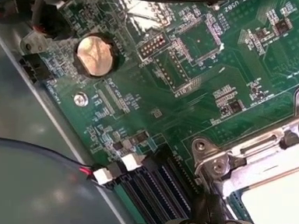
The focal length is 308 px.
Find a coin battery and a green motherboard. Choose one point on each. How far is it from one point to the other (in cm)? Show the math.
Coin battery: pixel (94, 55), depth ~ 15.3 cm
Green motherboard: pixel (190, 49), depth ~ 14.5 cm
Offset in the image plane ~ 4.8 cm
Depth offset = 15.3 - 14.5 = 0.8 cm
Total distance = sqrt(offset in the image plane**2 + depth offset**2) = sqrt(4.8**2 + 0.8**2) = 4.9 cm
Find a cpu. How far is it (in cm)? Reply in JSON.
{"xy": [298, 202], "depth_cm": 14.8}
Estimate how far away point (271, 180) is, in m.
0.148
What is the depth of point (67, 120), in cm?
17.8
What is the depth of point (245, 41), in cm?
13.7
